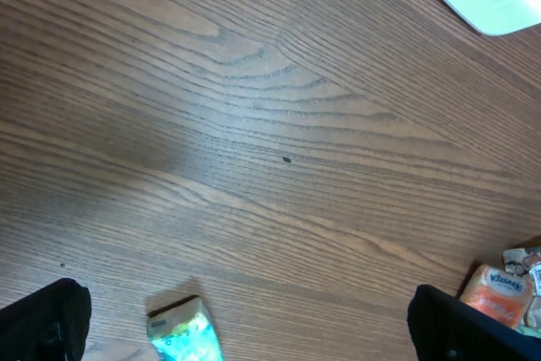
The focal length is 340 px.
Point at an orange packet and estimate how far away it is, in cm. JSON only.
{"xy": [497, 294], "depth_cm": 38.7}
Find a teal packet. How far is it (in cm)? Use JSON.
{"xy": [179, 330], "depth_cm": 27.9}
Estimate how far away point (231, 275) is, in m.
0.31
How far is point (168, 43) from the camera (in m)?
0.25
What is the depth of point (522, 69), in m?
0.36
